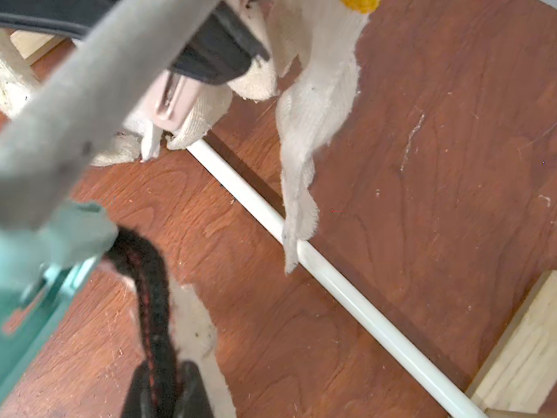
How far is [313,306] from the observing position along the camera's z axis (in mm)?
320

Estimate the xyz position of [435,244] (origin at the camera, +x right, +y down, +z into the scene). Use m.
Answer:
(0.104, 0.020, 0.346)

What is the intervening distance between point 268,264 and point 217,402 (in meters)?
0.200

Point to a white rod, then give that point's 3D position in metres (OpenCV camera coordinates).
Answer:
[341,282], at (0.037, 0.043, 0.309)

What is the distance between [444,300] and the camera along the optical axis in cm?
33.7

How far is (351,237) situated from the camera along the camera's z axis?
13.25 inches

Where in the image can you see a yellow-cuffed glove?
[314, 38]

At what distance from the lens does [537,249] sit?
35.8cm

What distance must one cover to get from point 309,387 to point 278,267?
72 millimetres

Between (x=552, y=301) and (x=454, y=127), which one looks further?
(x=454, y=127)

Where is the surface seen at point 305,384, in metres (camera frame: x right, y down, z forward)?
(0.012, 0.104, 0.307)

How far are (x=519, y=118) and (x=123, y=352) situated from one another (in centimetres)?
34.3

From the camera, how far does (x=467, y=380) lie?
326mm

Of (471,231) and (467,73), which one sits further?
(467,73)

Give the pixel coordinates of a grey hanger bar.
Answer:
(110,57)

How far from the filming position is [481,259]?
1.144ft

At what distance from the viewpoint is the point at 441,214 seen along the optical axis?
35.2cm

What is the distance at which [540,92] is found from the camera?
39.2cm

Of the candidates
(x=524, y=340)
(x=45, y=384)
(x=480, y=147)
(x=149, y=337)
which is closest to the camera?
(x=149, y=337)

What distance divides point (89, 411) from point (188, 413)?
0.246m
